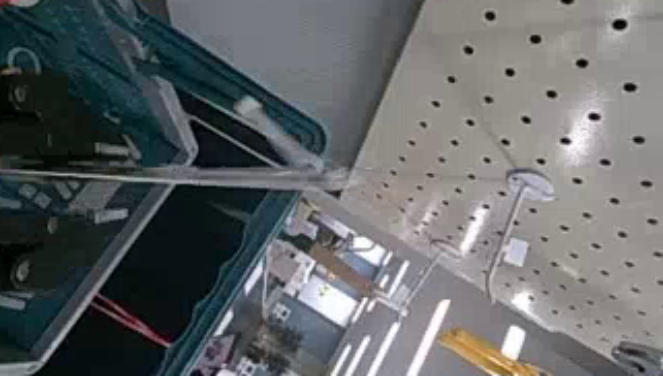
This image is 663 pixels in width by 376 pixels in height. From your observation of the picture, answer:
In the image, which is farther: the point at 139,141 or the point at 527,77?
the point at 139,141

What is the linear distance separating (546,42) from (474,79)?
0.055 m

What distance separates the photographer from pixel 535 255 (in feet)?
1.430

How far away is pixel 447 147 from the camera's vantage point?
0.375 m

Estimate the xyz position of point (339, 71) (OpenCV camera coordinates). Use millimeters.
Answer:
(7, -107, 411)

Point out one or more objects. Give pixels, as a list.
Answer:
- card (242, 170)

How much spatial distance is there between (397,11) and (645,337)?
404 mm

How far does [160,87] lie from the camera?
26.3cm

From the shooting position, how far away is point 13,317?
0.973 feet

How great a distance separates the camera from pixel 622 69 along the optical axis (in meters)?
0.250

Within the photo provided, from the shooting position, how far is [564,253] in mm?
409

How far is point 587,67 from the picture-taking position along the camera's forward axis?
0.259m

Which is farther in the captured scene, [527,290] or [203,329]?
[527,290]

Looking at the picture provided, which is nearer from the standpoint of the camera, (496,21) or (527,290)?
(496,21)

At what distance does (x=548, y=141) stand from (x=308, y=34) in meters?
0.213

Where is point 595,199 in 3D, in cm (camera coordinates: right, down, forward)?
(19.4, 0.8, 33.7)

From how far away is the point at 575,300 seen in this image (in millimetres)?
466

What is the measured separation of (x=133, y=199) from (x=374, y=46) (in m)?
0.227
